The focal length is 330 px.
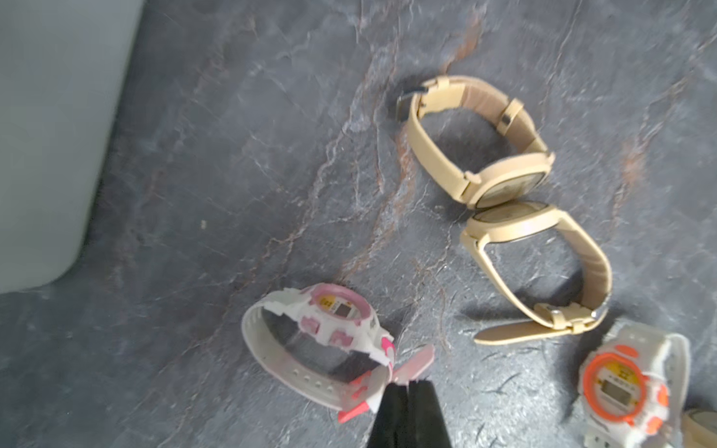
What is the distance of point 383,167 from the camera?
157 mm

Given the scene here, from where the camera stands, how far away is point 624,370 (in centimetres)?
12.4

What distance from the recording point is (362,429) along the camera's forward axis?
153 millimetres

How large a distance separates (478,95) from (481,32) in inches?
1.46

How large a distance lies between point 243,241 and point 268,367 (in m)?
0.054

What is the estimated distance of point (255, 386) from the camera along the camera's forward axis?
0.520 feet

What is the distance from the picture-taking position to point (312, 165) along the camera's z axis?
160 millimetres

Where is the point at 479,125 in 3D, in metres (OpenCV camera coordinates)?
(0.060, -0.046, 0.153)

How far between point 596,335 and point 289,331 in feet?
0.478

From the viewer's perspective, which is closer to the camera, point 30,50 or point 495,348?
point 30,50

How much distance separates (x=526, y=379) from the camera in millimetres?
146

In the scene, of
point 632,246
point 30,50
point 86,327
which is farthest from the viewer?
point 86,327

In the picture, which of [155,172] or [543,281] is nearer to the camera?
[543,281]

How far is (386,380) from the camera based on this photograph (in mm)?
135

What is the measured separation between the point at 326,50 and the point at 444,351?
14.7cm

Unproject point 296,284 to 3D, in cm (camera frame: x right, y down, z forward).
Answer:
(-2.7, 2.6, 15.8)

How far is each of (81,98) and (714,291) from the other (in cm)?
29.2

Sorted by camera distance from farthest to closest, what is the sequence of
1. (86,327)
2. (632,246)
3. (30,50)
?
1. (86,327)
2. (632,246)
3. (30,50)

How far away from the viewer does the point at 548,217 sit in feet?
0.377

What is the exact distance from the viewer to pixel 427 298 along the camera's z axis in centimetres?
15.2

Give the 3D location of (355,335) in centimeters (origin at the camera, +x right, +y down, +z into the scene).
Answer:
(0.0, 3.9, 12.7)

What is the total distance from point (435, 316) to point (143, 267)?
0.447 ft
